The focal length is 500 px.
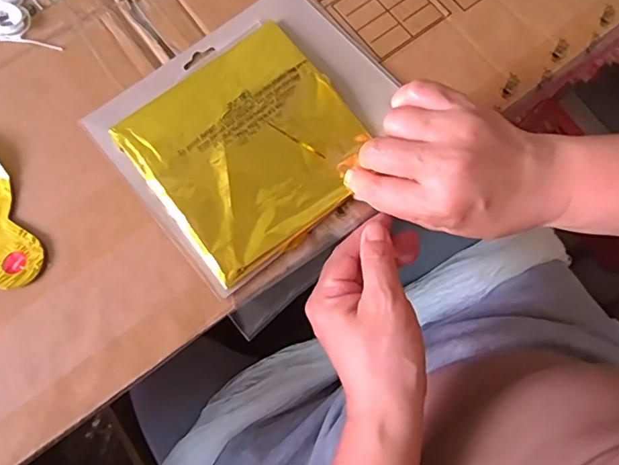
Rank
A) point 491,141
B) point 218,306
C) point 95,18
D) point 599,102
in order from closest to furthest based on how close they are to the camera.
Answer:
point 491,141 < point 218,306 < point 95,18 < point 599,102

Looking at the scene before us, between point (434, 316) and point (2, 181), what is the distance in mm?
400

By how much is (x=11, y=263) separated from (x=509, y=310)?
43.0 centimetres

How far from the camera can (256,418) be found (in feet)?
1.604

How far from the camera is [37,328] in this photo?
313 millimetres

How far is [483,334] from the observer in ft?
1.435

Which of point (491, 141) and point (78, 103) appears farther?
point (78, 103)

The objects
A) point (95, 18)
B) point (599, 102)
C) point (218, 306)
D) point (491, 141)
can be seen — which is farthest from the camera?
point (599, 102)

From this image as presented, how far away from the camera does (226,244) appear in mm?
326

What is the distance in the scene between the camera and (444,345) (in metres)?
0.439

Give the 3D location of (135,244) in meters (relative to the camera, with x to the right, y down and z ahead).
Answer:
(-0.117, 0.008, 0.331)

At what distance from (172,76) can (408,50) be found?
0.179 m

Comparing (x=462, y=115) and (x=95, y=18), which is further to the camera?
(x=95, y=18)

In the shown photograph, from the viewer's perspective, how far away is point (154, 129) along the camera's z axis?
34.2cm

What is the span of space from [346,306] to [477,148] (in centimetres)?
12.0

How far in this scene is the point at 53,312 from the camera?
31.5 cm

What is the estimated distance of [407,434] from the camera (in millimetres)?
294

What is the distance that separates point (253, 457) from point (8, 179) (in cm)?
30.3

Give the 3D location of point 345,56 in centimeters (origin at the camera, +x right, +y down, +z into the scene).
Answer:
(2.7, -13.3, 37.4)

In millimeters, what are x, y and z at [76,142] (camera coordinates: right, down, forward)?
(-164, -64, 342)

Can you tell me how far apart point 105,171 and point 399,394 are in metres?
0.237

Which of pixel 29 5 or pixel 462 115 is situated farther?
pixel 29 5

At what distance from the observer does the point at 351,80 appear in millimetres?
370
